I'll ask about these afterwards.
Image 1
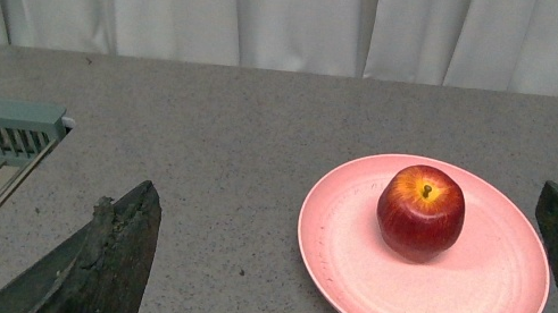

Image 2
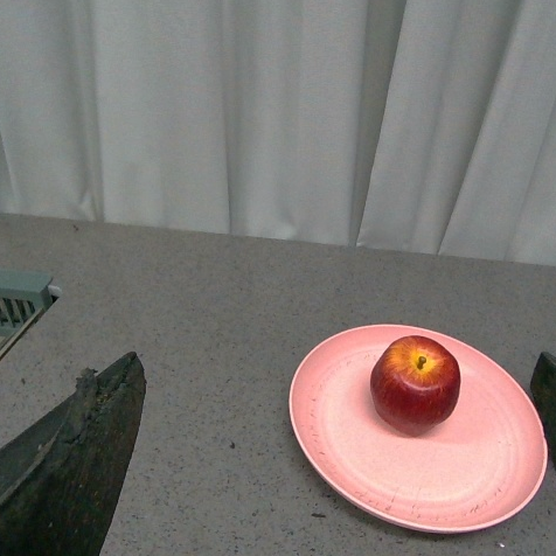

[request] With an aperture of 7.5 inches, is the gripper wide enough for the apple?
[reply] yes
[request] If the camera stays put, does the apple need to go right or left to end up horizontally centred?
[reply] left
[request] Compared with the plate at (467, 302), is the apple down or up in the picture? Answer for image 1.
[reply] up
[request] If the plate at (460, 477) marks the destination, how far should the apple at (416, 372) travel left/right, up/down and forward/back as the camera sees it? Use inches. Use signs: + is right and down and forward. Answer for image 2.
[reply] [1.5, 3.5, -0.1]
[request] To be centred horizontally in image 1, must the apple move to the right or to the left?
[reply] left
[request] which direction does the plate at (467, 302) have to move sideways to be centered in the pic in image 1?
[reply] left
